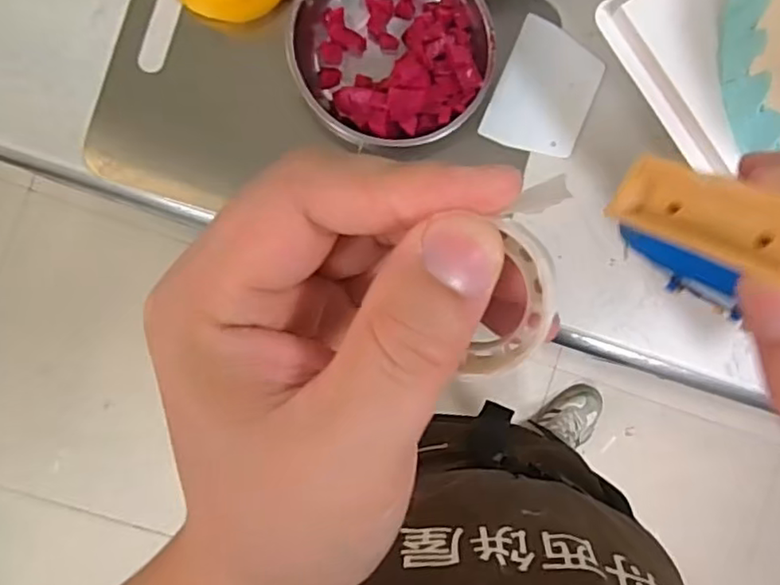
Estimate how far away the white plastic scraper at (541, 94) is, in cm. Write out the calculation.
Edge pixels: (562, 29), (511, 148)
Actual size ≈ 13.0 cm
Apparent size = sqrt((562 - 511)^2 + (148 - 29)^2) = 129 px
Focal length ≈ 630 px
Distance = focal length * actual size / apparent size = 630 * 13.0 / 129 = 63.5 cm
